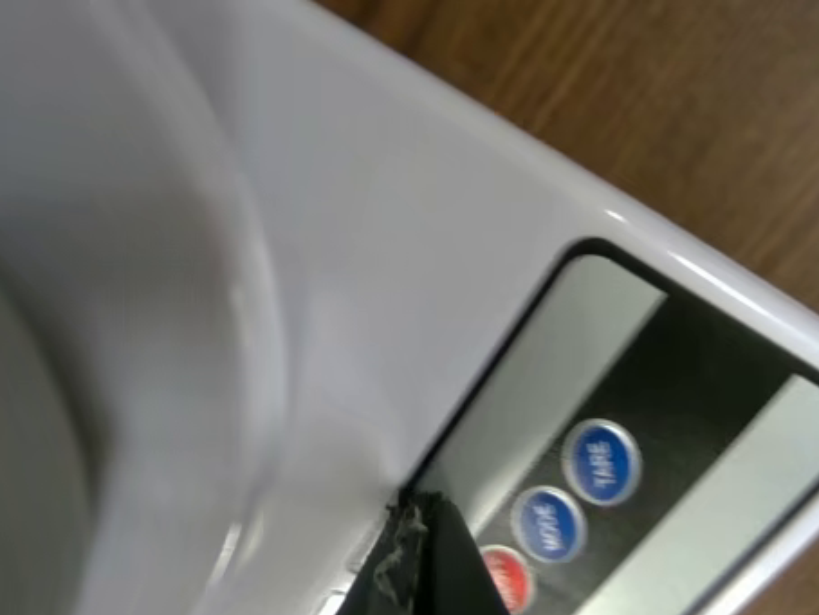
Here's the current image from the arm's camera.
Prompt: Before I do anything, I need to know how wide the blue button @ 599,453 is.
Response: 11 millimeters

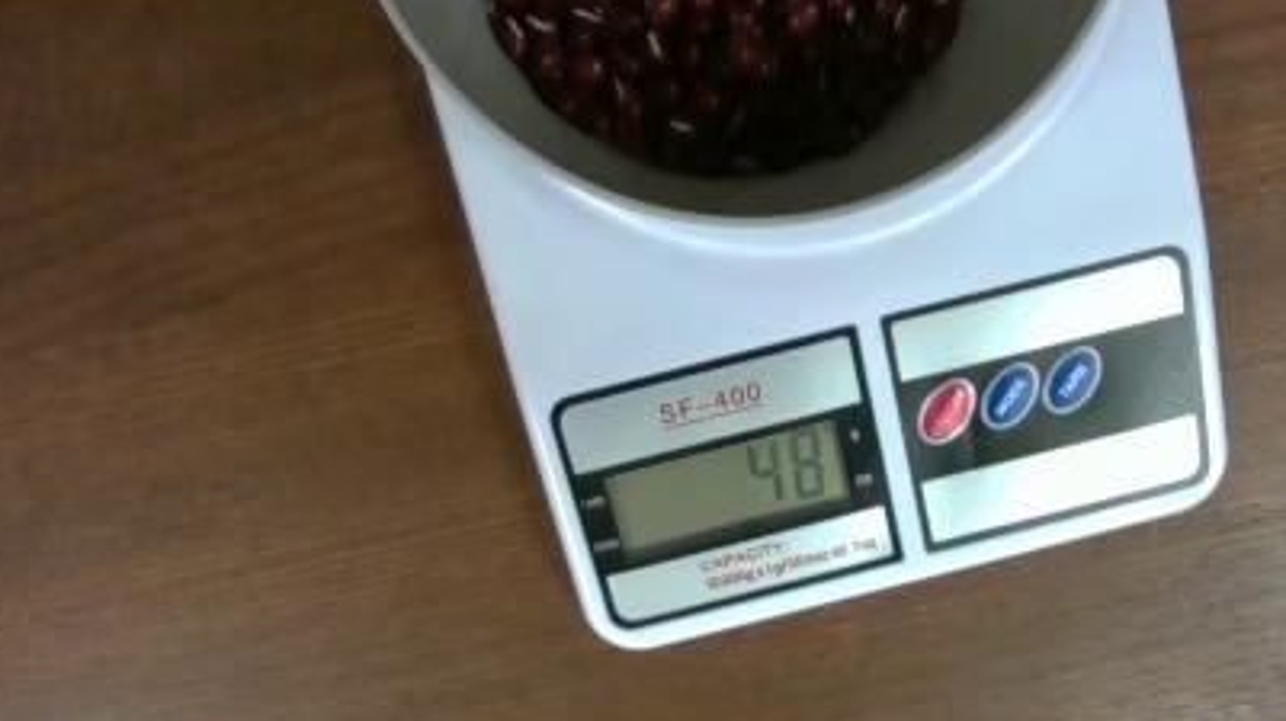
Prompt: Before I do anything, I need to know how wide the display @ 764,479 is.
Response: 18 millimeters

